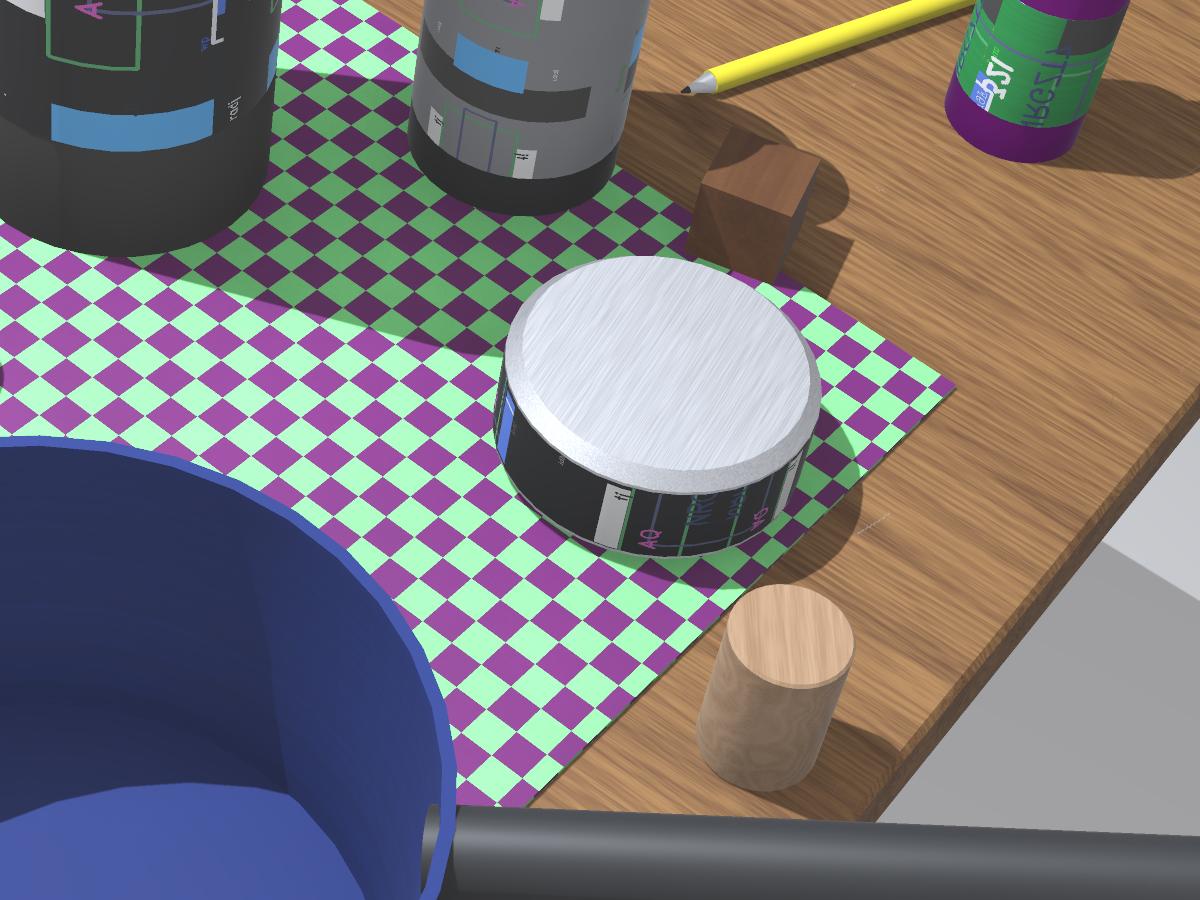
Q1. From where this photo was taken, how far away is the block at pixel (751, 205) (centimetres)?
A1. The block at pixel (751, 205) lies at roughly 75.5 cm from the camera.

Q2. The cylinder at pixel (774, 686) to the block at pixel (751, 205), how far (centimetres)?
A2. The distance from the cylinder at pixel (774, 686) to the block at pixel (751, 205) is 18.2 cm.

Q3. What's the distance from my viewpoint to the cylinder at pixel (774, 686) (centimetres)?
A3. The cylinder at pixel (774, 686) lies at roughly 62.3 cm from the camera.

